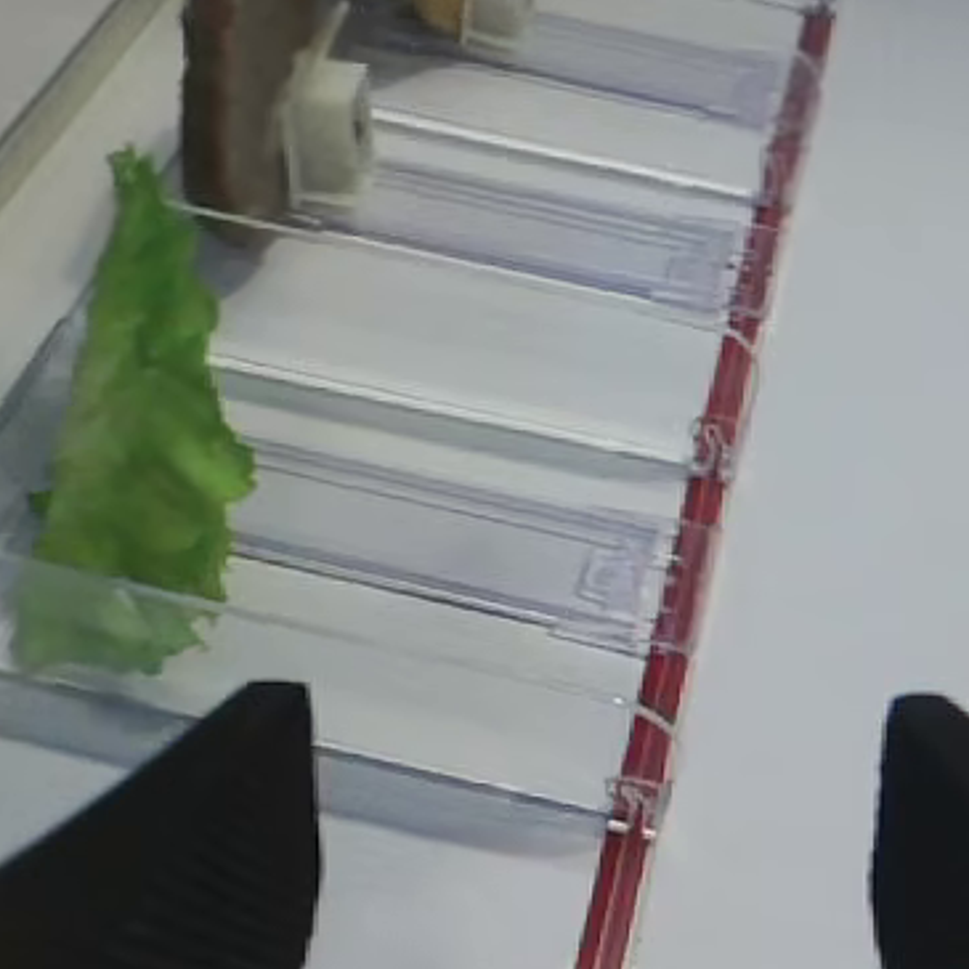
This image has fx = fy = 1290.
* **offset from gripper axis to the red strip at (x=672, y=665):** 1.6cm to the right, then 9.3cm down
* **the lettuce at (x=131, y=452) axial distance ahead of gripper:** 15.1cm
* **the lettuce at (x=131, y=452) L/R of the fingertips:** left
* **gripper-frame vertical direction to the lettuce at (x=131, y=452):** down
